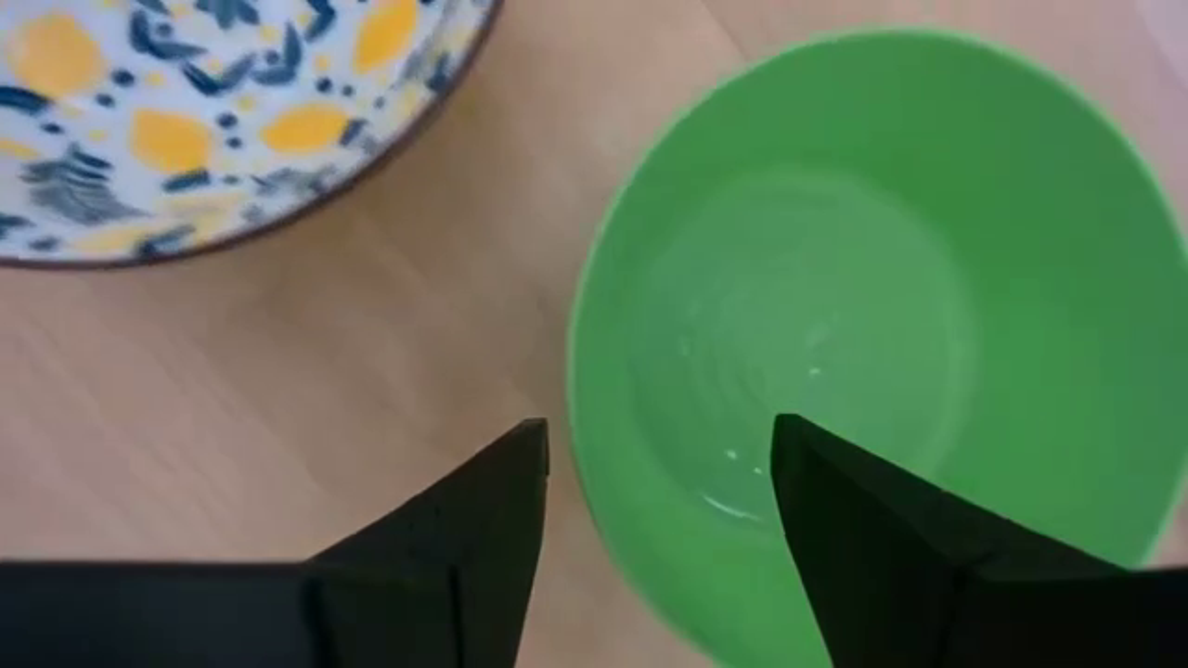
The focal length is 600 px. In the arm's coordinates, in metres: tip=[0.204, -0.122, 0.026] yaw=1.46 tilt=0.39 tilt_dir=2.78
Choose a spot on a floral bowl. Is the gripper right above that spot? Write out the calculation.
Floral bowl: pixel (199, 110)
Where the gripper would land: (622, 413)
Offset right in the picture ~ -0.093 m
Offset up in the picture ~ 0.066 m
Picture right, in the arm's axes = (cos(yaw), sin(yaw)) = (cos(1.46), sin(1.46)) = (0.111, 0.994)
Picture up, in the arm's axes = (-sin(yaw), cos(yaw)) = (-0.994, 0.111)
Move = offset right * picture right + offset up * picture up = -0.093 * (0.111, 0.994) + 0.066 * (-0.994, 0.111) = (-0.076, -0.085) m
New position = tip + move = (0.204, -0.122) + (-0.076, -0.085) = (0.128, -0.207) m
Distance to move = sqrt((-0.076)**2 + (-0.085)**2) = 0.114 m
Lined up (within 0.02 m)? 0.114 >= 0.02, so no
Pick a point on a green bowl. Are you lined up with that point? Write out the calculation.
Green bowl: pixel (884, 266)
Where the gripper would land: (622, 413)
Offset right in the picture ~ 0.071 m
Offset up in the picture ~ 0.038 m
Picture right, in the arm's axes = (cos(yaw), sin(yaw)) = (cos(1.46), sin(1.46)) = (0.111, 0.994)
Picture up, in the arm's axes = (-sin(yaw), cos(yaw)) = (-0.994, 0.111)
Move = offset right * picture right + offset up * picture up = 0.071 * (0.111, 0.994) + 0.038 * (-0.994, 0.111) = (-0.030, 0.075) m
New position = tip + move = (0.204, -0.122) + (-0.030, 0.075) = (0.174, -0.047) m
Distance to move = sqrt((-0.030)**2 + 0.075**2) = 0.081 m
Lined up (within 0.02 m)? 0.081 >= 0.02, so no
